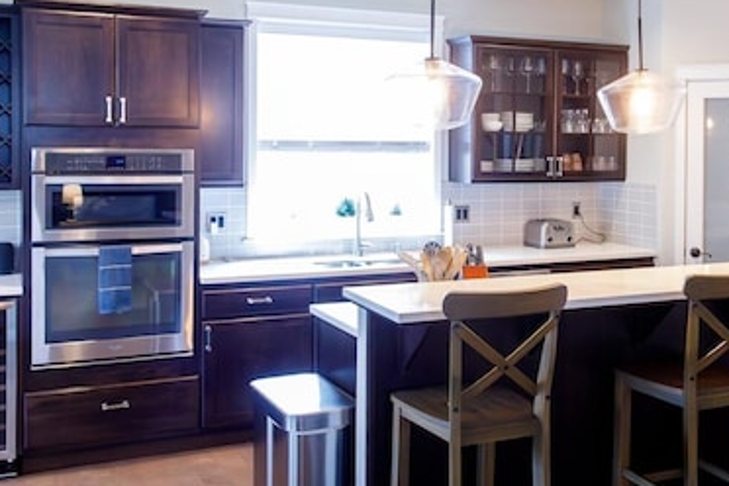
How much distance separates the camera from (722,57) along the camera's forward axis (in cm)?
583

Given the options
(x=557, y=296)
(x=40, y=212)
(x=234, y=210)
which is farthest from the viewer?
(x=234, y=210)

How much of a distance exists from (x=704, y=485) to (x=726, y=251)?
7.98 feet

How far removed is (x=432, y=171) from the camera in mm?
6223

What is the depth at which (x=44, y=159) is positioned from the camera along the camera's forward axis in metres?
4.76

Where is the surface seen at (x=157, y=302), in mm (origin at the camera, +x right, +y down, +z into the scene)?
(-1047, 304, 5007)

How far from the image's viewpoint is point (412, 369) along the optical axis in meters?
3.37

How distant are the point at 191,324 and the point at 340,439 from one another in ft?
5.96

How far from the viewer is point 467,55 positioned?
6.00 metres

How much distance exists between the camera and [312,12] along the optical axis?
5827 millimetres

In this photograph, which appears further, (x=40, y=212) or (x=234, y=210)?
(x=234, y=210)

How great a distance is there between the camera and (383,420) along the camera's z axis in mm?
3320

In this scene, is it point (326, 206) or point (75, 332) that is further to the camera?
point (326, 206)

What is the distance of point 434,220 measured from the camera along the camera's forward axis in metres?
6.24

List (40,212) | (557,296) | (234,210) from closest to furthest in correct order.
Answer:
1. (557,296)
2. (40,212)
3. (234,210)

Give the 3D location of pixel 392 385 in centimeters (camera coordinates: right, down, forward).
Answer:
(10, 49, 334)

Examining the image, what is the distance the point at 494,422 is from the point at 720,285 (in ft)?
2.96

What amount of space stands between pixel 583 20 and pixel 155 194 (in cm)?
328

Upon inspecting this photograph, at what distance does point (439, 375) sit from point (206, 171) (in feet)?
7.95

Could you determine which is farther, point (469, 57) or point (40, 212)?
point (469, 57)

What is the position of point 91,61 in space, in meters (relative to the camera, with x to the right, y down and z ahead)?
(-1.34, -0.89, 4.85)

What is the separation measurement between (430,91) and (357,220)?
2.47 meters

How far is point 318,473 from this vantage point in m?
3.43
